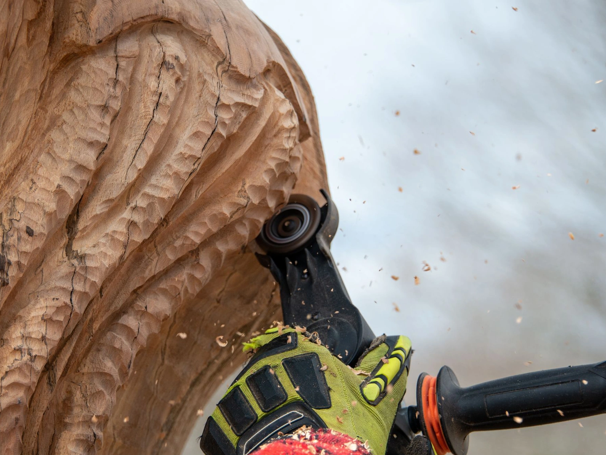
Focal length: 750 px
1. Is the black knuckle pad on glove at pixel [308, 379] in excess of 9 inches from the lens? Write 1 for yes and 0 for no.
1
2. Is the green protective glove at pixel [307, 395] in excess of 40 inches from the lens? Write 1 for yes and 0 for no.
0
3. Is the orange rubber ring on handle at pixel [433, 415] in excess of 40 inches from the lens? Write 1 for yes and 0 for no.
0
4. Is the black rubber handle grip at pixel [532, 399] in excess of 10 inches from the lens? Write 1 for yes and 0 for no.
1
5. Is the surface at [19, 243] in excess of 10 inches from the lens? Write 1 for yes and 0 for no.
1
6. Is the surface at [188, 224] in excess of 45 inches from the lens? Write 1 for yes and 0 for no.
0
